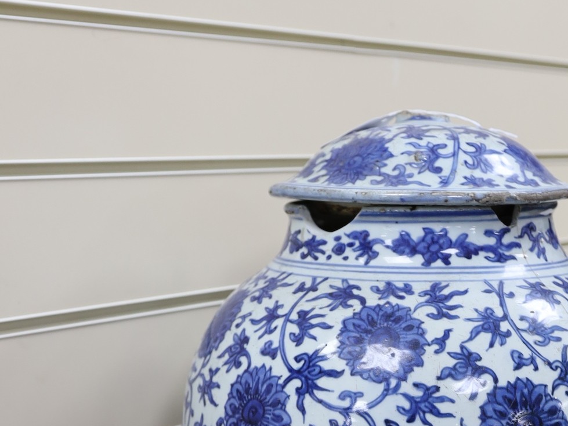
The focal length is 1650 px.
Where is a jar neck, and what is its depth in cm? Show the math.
Location: (420, 236)
Edges: (287, 236), (555, 236)
Span in pixels = 555 − 287 = 268 px
True span ≈ 18.5 cm
Depth = focal length × true span / span in pixels = 1650 × 18.5 / 268 = 113.9 cm
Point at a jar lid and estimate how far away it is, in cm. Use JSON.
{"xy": [423, 165], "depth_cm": 113.4}
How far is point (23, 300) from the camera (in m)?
1.212
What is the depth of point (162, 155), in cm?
129.3
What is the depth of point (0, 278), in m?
1.194
